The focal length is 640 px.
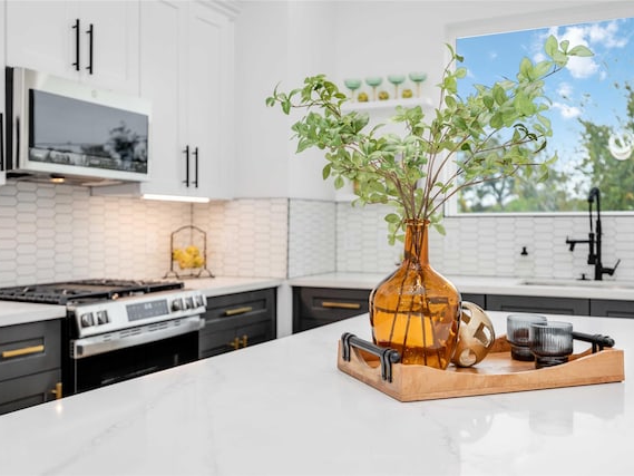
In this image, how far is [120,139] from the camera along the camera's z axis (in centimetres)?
320

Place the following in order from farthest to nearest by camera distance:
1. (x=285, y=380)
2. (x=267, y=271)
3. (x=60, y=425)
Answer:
1. (x=267, y=271)
2. (x=285, y=380)
3. (x=60, y=425)

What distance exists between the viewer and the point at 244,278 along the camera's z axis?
4134 millimetres

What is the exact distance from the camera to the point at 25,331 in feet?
7.94

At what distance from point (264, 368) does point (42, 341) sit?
139cm

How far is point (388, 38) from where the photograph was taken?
4.47 m

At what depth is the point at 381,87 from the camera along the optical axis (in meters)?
4.49

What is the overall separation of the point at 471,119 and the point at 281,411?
67cm

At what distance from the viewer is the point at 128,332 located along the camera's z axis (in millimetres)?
2830

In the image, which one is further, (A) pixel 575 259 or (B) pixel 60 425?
(A) pixel 575 259

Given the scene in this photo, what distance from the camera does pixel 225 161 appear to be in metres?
4.12

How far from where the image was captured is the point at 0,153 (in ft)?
8.75

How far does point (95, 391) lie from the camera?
1.28m

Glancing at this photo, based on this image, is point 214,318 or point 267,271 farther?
point 267,271

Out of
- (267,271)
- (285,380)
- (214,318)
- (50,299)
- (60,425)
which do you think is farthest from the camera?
(267,271)

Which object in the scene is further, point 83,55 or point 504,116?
point 83,55

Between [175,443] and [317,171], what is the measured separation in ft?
11.6

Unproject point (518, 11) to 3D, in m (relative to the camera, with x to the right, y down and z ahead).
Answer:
(1.30, -1.45, 4.12)

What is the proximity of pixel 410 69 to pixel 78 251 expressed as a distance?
2455mm

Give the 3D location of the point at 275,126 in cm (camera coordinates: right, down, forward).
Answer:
(-26, -71, 410)

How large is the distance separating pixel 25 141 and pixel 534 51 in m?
3.20

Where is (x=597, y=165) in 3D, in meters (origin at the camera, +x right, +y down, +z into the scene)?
(1.75, -0.45, 4.00)

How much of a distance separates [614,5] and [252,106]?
2325 mm
